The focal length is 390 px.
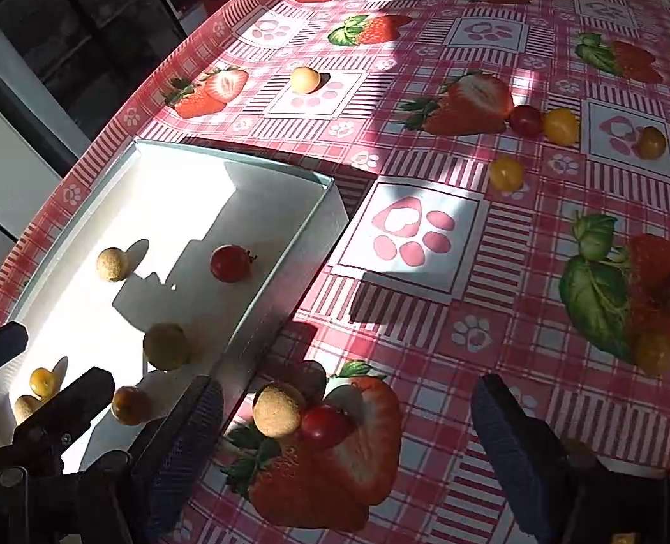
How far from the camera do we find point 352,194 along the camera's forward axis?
9.34 inches

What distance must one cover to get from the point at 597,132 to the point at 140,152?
351 millimetres

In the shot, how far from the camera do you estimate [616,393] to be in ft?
0.443

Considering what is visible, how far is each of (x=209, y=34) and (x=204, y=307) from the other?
319mm

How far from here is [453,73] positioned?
27.4cm

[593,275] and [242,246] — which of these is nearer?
[593,275]

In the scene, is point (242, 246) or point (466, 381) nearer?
point (466, 381)

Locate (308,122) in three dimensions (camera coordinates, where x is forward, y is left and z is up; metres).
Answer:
(0.288, 0.021, 0.116)

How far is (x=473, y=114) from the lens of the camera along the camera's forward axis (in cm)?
24.3

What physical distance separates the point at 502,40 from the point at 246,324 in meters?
0.317

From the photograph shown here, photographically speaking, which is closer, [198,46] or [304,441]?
[304,441]

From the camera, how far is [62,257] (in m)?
0.264

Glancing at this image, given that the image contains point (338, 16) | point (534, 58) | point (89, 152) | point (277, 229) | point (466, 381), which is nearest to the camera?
point (466, 381)

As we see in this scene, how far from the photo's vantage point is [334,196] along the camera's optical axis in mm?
201

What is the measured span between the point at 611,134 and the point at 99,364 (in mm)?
374

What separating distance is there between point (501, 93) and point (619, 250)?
14.8cm

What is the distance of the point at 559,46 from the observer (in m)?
0.265

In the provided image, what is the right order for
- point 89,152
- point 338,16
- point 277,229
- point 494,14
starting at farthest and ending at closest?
point 338,16 → point 494,14 → point 89,152 → point 277,229

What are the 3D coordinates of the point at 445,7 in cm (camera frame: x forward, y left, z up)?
(34.5, -11.8, 28.9)

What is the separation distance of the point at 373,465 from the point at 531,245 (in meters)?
0.132

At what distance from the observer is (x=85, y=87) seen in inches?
54.39

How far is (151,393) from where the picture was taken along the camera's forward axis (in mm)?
200

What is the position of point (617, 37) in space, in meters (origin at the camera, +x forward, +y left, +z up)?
(0.255, -0.271, 0.229)
